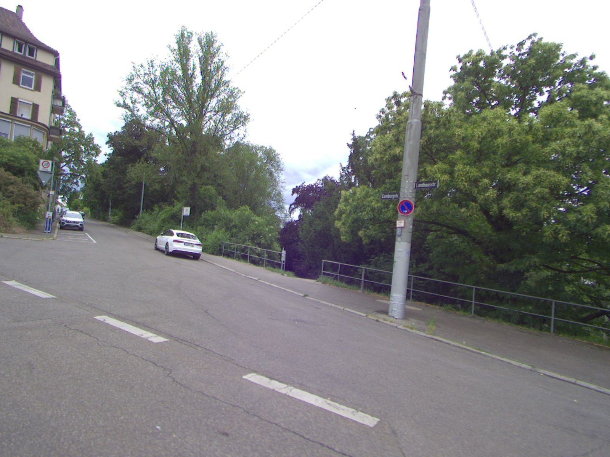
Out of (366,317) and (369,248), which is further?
(369,248)

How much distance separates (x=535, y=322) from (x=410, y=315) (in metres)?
4.07

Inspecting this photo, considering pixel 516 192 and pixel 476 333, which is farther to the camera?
pixel 516 192

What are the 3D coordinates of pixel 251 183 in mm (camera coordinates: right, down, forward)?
(-5552, -4428, 38300)

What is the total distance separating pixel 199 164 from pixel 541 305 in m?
26.2

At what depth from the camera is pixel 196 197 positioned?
35.7 meters

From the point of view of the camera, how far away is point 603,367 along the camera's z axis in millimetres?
7666

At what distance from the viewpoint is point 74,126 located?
6410 centimetres

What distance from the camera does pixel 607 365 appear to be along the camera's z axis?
25.6 feet

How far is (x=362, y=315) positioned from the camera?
33.8 ft

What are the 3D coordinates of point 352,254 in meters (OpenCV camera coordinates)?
(2.58, 1.41, 20.96)

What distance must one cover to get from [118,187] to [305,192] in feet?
101

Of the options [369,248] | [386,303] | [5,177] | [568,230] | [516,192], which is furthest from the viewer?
[5,177]

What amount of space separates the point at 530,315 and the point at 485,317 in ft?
6.54

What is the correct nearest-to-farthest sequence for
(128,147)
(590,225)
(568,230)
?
(590,225) < (568,230) < (128,147)

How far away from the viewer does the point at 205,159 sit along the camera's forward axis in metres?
31.9

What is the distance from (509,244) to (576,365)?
14.7 ft

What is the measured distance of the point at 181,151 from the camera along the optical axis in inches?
1230

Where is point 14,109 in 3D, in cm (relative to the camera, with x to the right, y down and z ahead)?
(-3080, -1220, 3900)

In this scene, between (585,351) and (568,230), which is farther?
(568,230)

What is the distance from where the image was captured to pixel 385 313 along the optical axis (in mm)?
10751

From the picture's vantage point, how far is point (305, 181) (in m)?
50.9

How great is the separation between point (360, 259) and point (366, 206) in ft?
26.6
